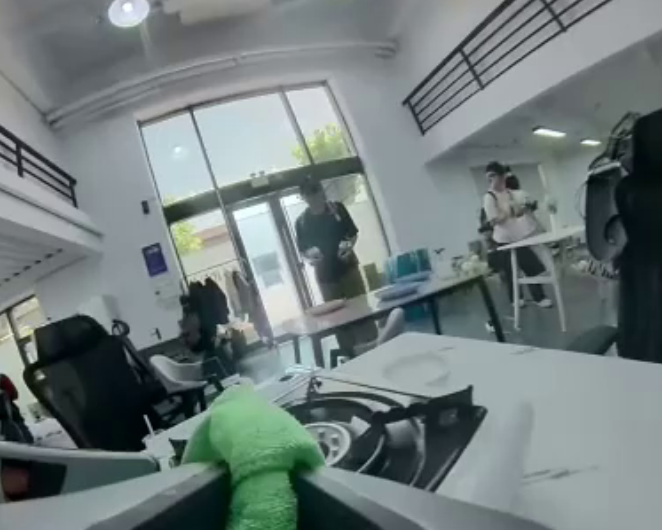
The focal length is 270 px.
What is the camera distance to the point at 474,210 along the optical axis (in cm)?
527.9

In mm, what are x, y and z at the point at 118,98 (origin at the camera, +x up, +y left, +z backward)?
(2906, 3113, -3280)

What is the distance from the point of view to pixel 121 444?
73.5cm

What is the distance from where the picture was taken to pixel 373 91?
499.5 cm

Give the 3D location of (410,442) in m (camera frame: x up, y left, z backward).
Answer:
(-0.127, -0.066, -0.173)

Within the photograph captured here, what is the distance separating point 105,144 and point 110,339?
13.858 feet

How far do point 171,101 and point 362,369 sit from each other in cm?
523.9

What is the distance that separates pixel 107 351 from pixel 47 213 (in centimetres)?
261.6

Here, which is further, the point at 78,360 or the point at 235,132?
the point at 235,132

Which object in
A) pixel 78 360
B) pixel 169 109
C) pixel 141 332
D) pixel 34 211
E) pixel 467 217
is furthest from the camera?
pixel 467 217

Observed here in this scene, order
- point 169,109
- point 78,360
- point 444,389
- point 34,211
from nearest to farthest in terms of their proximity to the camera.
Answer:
point 444,389 → point 78,360 → point 34,211 → point 169,109

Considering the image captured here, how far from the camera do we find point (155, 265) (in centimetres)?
343.5

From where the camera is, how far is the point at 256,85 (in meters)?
4.53

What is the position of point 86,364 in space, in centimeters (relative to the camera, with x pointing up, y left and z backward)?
(-39.8, 109.1, -82.8)

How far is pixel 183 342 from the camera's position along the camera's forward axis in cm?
325.8

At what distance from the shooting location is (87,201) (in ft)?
10.45

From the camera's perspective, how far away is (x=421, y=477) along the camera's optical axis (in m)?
0.14

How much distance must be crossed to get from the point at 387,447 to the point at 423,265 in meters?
3.71

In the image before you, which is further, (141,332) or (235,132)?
(235,132)

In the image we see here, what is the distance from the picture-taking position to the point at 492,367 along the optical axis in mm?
385

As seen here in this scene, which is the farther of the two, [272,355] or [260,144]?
[260,144]

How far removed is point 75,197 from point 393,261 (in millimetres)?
4875

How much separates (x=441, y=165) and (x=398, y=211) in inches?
56.41
